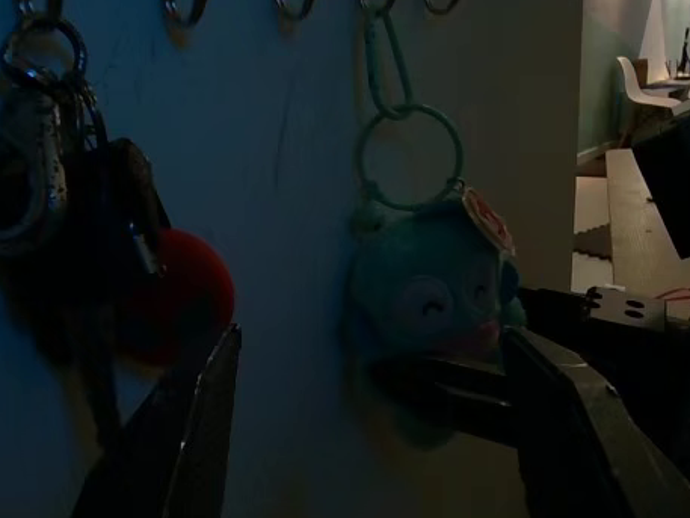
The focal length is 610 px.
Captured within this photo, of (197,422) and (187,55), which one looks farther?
(187,55)

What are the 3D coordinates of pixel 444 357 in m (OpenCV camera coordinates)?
(0.035, 0.035, 0.213)

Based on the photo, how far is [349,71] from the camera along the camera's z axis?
214 millimetres

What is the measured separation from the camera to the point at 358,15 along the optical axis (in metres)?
0.211

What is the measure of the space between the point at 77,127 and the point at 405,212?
0.467ft

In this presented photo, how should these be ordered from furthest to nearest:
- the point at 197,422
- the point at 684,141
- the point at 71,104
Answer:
the point at 684,141, the point at 71,104, the point at 197,422

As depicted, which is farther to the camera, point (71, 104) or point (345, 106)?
point (345, 106)

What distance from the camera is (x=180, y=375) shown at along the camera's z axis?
8.8 centimetres

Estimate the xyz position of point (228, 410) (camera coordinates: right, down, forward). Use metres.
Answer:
(-0.020, 0.026, 0.103)

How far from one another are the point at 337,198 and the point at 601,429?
0.156m

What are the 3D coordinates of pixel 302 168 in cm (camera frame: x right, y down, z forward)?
(-1.4, -3.0, 20.4)

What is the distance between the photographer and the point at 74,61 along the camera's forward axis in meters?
0.119

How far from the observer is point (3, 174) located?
0.364ft

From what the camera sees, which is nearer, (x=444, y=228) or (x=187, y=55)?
(x=187, y=55)

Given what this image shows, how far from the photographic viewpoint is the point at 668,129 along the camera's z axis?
0.190 metres

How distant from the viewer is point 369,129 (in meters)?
0.229

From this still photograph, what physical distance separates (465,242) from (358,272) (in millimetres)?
41

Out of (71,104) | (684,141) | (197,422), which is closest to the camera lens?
(197,422)

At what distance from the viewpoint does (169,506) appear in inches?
2.71

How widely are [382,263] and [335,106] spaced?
5.8 centimetres

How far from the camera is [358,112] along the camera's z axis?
22.3cm

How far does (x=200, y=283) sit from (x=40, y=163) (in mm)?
42

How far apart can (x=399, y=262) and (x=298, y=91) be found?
0.227ft
